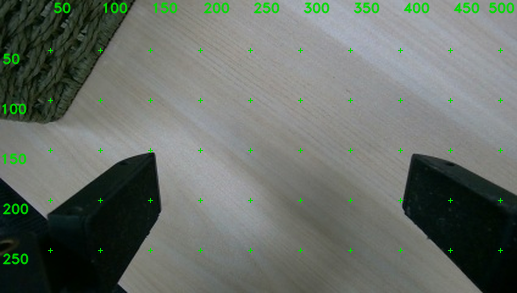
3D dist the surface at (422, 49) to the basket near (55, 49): 186 mm
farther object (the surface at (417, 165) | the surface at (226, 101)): the surface at (226, 101)
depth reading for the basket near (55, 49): 134 mm
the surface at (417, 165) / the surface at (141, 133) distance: 143 mm
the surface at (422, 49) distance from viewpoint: 132 mm
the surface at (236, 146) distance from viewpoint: 149 mm
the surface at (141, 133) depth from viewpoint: 158 mm
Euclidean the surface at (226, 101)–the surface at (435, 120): 109 mm
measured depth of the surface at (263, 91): 146 mm
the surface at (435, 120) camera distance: 132 mm
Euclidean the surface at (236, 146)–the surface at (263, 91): 35 mm
